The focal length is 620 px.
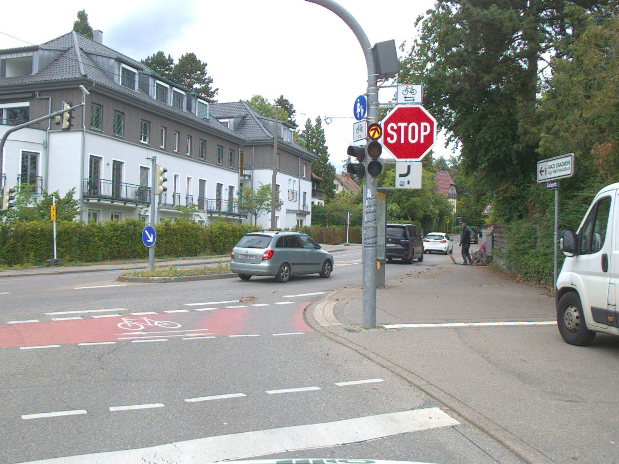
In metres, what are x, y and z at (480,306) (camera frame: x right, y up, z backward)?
(3.51, -1.46, -12.93)

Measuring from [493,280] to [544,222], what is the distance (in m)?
2.28

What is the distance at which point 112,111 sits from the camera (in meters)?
38.4

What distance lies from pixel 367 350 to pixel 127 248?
25138 mm

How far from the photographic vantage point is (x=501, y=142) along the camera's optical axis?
19907 mm

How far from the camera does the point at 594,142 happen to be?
14.8m

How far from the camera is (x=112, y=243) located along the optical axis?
3056 cm

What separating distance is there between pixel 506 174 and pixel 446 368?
15161mm

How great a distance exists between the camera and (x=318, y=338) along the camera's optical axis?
9.15m

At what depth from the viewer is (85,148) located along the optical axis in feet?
118

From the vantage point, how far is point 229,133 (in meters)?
51.9

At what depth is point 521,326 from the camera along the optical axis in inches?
403

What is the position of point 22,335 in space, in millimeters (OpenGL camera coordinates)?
(-4015, -1372, -8630)

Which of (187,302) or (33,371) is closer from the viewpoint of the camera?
(33,371)

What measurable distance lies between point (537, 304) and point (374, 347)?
6.23 m

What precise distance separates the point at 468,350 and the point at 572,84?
985 centimetres

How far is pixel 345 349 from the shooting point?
821cm

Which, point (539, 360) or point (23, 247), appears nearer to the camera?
point (539, 360)

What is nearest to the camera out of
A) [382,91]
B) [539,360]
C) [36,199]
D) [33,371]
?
[33,371]

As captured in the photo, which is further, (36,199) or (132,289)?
(36,199)

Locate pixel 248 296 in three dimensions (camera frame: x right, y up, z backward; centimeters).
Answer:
(-142, -142, -1445)

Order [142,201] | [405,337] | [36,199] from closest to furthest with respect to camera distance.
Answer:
1. [405,337]
2. [36,199]
3. [142,201]

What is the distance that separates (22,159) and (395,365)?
110 feet
